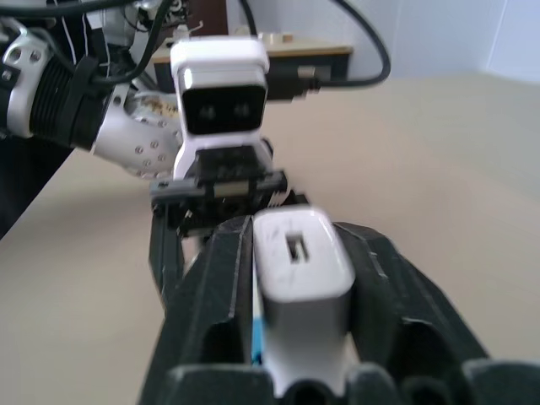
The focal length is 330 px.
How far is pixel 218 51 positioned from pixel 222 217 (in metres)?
0.092

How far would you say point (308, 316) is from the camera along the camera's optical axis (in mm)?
77

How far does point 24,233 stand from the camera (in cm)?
25.8

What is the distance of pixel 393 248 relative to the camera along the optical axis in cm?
7.6

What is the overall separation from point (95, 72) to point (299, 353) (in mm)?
225

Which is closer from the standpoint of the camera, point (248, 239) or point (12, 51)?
point (248, 239)

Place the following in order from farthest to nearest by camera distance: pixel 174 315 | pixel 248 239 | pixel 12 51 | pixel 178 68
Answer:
pixel 12 51, pixel 178 68, pixel 248 239, pixel 174 315

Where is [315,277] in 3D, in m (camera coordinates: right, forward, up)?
(0.011, 0.077, -0.017)

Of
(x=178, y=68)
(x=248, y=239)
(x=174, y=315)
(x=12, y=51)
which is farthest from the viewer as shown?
(x=12, y=51)

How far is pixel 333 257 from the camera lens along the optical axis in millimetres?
81

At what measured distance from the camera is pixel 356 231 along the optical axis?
0.087m

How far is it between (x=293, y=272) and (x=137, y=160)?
209 mm

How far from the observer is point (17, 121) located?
21.5 cm

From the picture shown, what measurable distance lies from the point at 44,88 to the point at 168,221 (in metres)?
0.129

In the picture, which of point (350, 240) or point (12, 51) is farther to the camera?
point (12, 51)

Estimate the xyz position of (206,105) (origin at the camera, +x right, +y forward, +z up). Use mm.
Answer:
(-30, 168, 49)

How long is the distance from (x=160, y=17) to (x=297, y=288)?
6.86 inches

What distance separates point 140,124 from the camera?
241mm

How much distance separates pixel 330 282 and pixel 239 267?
2.1 centimetres

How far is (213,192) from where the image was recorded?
185 millimetres

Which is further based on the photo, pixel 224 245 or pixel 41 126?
pixel 41 126

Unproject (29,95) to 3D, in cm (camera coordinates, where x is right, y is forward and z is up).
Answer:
(-15.0, 21.0, 6.8)

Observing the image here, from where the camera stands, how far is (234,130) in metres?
0.190
